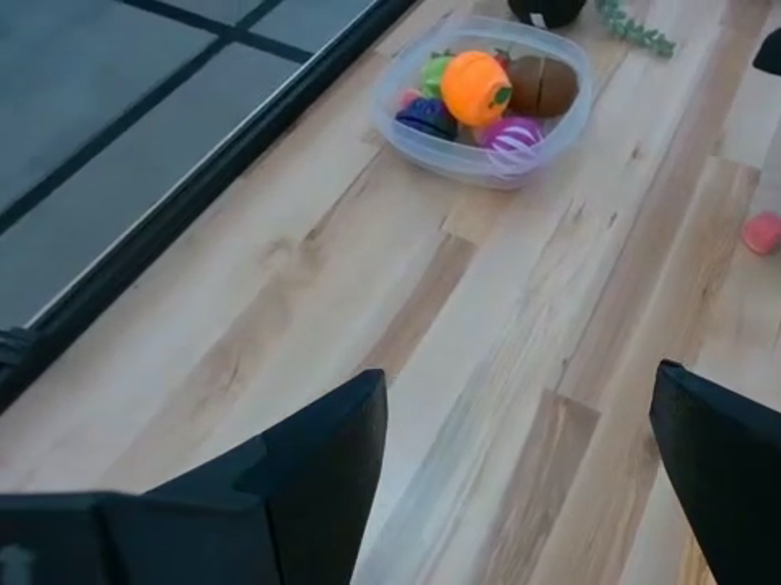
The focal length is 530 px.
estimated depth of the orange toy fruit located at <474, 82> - 401 mm.
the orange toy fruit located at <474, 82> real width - 51 mm.
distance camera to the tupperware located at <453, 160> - 407 mm.
